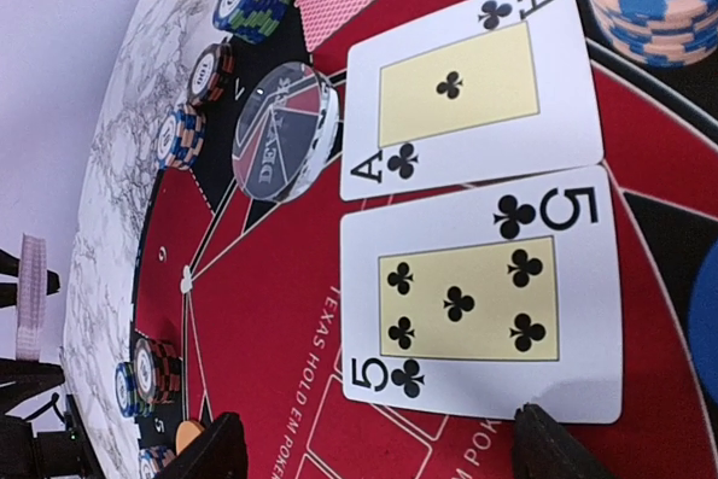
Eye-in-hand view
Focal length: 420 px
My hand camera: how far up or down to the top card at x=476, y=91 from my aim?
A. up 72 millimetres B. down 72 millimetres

A. up 72 millimetres

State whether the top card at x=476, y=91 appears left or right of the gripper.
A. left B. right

B. right

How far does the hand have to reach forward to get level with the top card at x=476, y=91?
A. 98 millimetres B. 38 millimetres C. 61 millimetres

C. 61 millimetres

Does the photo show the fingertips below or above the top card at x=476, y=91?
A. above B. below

B. below

